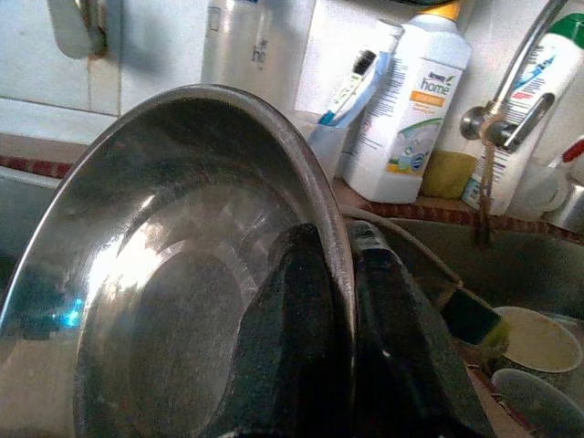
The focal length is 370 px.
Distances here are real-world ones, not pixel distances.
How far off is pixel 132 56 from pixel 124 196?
265mm

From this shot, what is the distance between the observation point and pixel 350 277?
7.3 centimetres

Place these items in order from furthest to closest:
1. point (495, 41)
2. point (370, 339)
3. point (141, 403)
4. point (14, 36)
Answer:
point (495, 41) > point (14, 36) > point (141, 403) > point (370, 339)

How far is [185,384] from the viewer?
14.0cm

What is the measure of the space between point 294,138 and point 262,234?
0.054 metres

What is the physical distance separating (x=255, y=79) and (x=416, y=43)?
0.172 metres

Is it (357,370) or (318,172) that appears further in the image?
(318,172)

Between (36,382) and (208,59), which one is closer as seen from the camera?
(36,382)

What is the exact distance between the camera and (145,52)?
0.384 m

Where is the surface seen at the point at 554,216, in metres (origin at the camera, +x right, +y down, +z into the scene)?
(0.396, 0.004, 0.541)

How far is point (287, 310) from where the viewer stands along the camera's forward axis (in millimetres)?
63

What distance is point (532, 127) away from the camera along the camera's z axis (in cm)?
42.9

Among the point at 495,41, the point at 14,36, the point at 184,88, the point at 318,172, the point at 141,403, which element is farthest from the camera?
the point at 495,41

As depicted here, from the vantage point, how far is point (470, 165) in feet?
1.652

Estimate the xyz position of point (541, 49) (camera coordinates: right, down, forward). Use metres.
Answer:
(0.291, -0.189, 0.418)

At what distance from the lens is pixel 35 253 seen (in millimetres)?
182

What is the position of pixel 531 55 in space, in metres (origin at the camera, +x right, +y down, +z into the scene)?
(0.285, -0.186, 0.427)

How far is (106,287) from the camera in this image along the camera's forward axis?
0.191 metres

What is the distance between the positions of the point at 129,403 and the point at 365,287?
141 mm

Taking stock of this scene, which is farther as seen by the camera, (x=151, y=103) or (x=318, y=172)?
(x=151, y=103)

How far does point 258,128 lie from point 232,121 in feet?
0.065

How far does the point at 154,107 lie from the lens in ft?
0.467

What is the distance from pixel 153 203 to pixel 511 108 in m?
0.449
